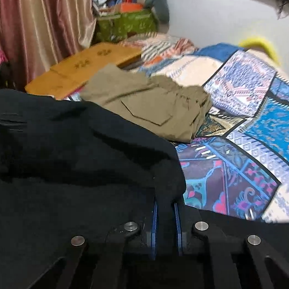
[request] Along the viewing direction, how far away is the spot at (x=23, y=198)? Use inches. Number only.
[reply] 6.3
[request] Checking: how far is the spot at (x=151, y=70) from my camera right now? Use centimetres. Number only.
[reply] 56.7
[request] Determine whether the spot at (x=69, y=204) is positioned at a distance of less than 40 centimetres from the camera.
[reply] yes
